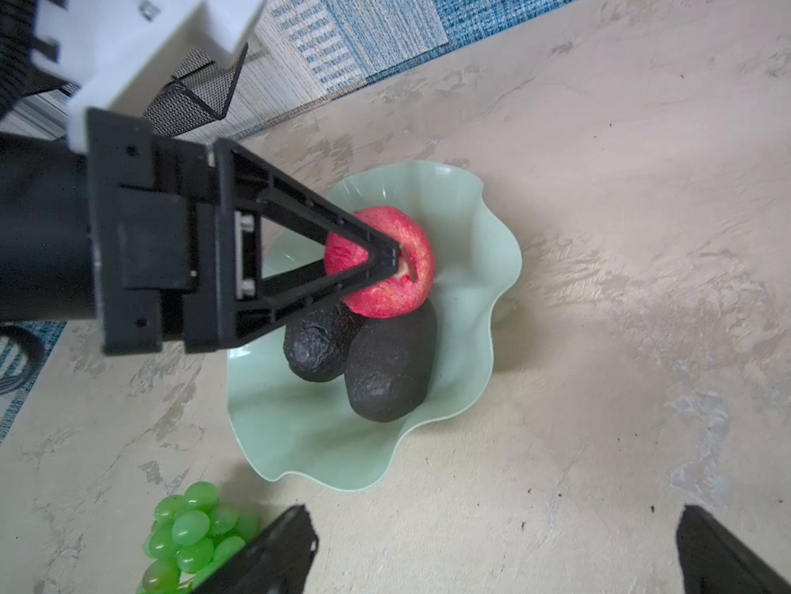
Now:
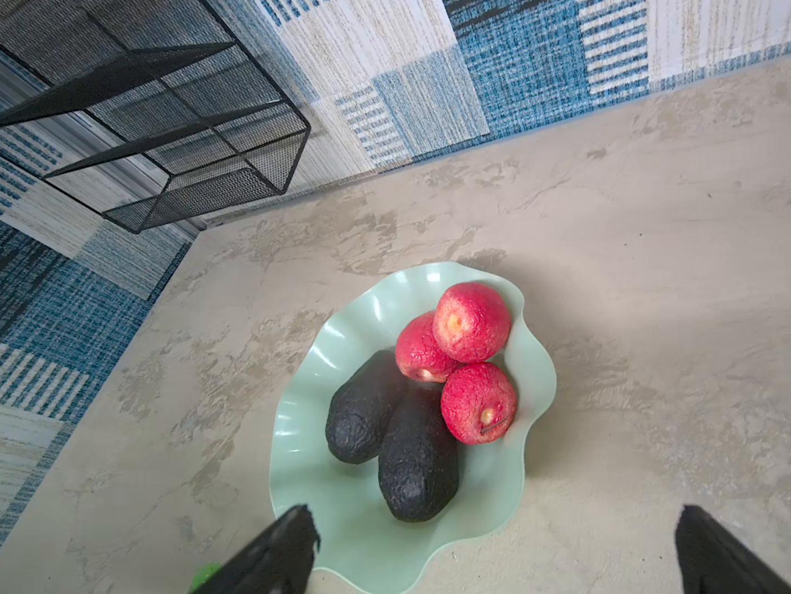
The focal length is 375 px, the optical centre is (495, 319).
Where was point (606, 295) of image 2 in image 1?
[576, 190]
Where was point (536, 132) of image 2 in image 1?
[498, 33]
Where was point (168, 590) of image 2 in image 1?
[140, 532]
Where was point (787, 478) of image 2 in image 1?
[762, 343]
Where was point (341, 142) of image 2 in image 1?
[285, 64]
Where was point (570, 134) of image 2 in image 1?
[533, 31]
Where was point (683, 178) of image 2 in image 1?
[654, 62]
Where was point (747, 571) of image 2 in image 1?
on the gripper
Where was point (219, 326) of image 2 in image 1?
hidden
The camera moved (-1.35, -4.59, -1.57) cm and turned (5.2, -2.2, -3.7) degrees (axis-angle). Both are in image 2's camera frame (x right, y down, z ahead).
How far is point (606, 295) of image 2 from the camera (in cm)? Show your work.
Same point in image 1: (576, 190)
Lens distortion: small, but non-square pixels can throw off triangulation
Depth ≈ 32.4 cm
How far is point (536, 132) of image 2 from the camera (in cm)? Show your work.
Same point in image 1: (498, 33)
Lens distortion: small, but non-square pixels can throw off triangulation
Depth ≈ 48.1 cm
